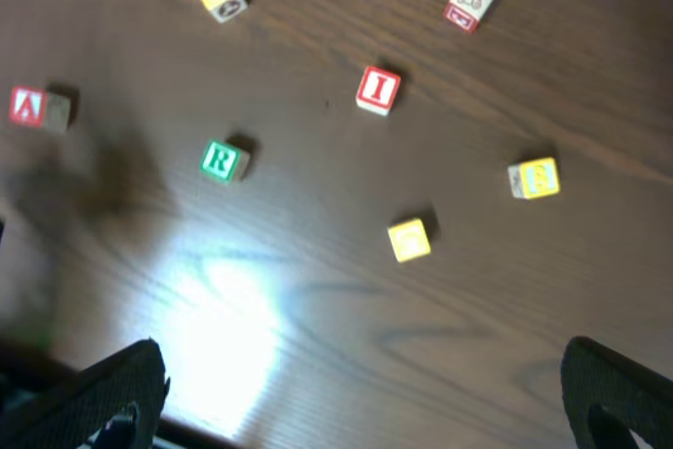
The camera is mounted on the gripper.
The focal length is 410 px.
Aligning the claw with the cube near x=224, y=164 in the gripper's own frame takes 4.6 inches to the left and 1.3 inches down.
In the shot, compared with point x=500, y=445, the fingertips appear higher.
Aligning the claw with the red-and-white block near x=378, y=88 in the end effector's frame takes 0.7 inches to the right and 1.1 inches up.
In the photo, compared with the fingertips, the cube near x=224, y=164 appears higher.
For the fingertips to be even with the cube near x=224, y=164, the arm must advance 10.6 inches.
